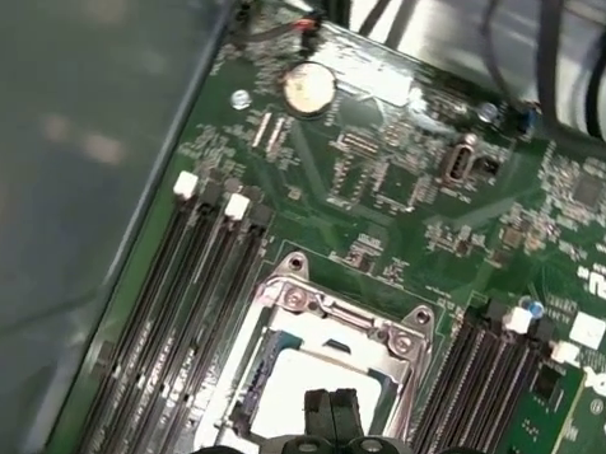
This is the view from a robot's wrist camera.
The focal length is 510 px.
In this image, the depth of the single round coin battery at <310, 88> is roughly 20cm.
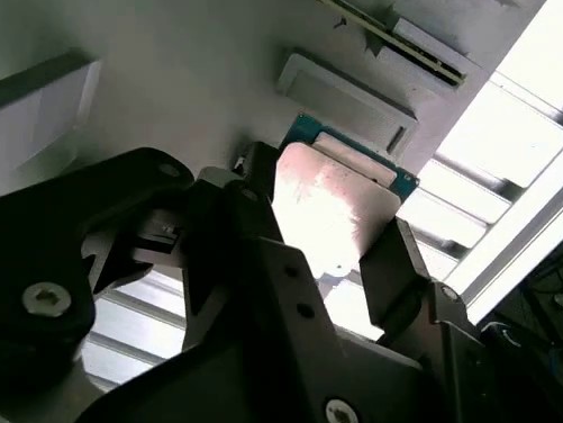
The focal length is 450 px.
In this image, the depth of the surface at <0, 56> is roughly 19cm.
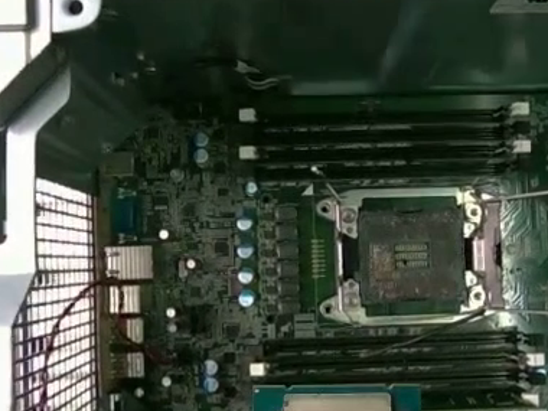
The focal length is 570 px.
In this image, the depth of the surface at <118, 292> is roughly 29cm.
